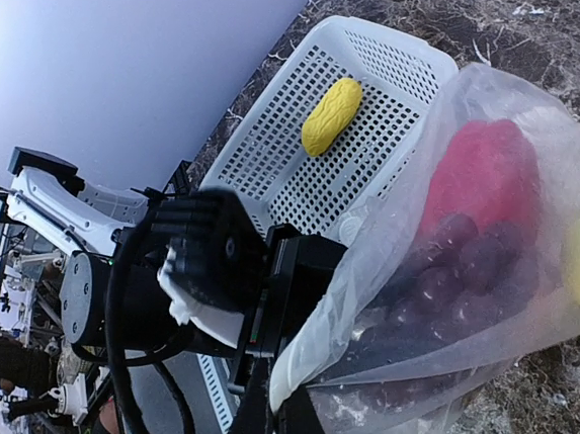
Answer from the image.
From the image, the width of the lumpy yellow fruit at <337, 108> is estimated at 1.8 in.
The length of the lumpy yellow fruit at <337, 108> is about 4.7 in.
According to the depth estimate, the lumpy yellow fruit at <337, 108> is 17.7 in from the camera.
